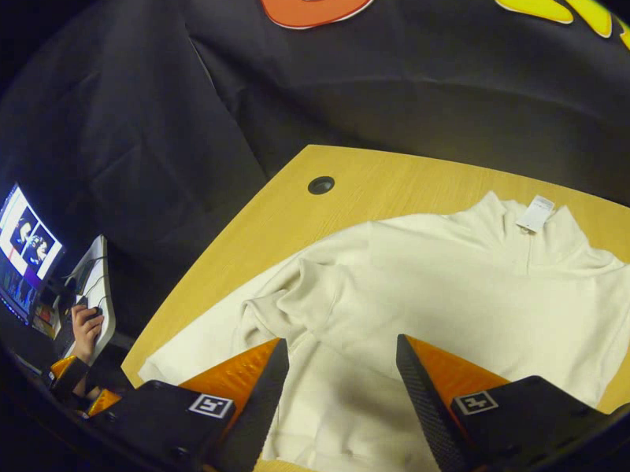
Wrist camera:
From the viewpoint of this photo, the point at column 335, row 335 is 270 mm away.
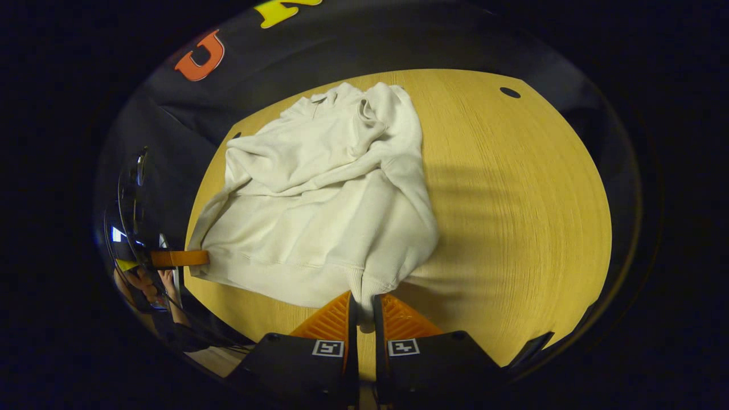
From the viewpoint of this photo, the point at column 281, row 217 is 245 mm away.
